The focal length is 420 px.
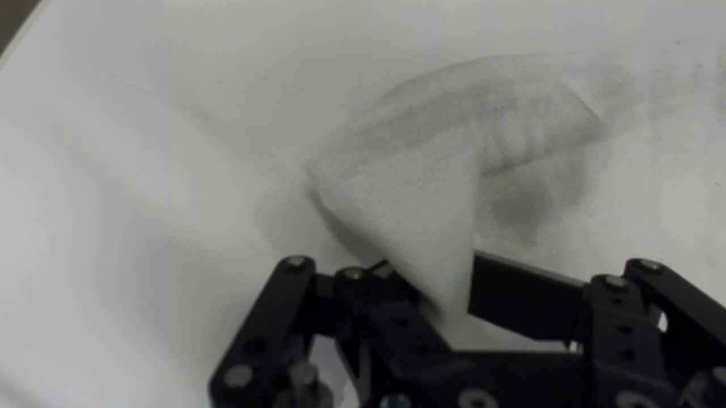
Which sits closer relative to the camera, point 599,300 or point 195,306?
point 599,300

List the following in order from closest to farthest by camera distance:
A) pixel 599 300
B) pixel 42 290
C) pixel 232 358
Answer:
pixel 232 358, pixel 599 300, pixel 42 290

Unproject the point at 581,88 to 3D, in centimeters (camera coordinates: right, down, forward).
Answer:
(8.8, -4.8, 17.0)

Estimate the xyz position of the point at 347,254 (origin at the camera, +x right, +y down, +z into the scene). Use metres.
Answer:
(-0.007, 0.019, 0.163)

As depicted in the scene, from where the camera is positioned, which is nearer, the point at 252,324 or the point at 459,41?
the point at 252,324

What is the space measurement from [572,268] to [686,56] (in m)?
0.103

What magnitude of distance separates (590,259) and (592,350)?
4.13 inches

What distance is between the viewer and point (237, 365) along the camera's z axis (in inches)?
3.45

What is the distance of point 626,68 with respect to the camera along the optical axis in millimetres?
173

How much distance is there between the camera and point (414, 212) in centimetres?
14.5

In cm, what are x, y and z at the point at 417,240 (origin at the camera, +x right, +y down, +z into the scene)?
(1.8, 1.2, 13.9)

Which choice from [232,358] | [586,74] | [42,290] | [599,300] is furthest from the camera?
[586,74]

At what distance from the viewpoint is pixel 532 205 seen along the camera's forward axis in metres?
0.172

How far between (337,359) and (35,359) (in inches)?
4.87

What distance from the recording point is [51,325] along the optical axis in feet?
0.491

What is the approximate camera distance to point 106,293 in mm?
152

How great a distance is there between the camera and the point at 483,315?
138 millimetres

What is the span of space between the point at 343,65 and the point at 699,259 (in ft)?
0.574

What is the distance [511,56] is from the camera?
6.57 inches

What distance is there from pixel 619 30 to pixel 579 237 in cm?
8.8

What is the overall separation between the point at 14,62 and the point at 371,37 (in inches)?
4.84

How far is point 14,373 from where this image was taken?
0.149m

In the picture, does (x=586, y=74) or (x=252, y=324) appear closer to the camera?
(x=252, y=324)
